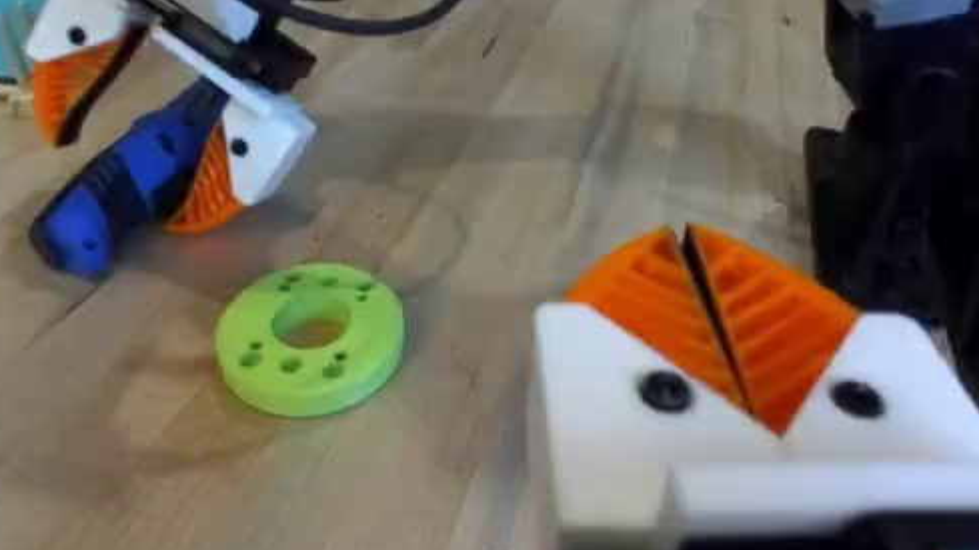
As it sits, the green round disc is 2 centimeters tall.
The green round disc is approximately 9 centimeters in width.
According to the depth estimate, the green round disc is 37 centimeters from the camera.
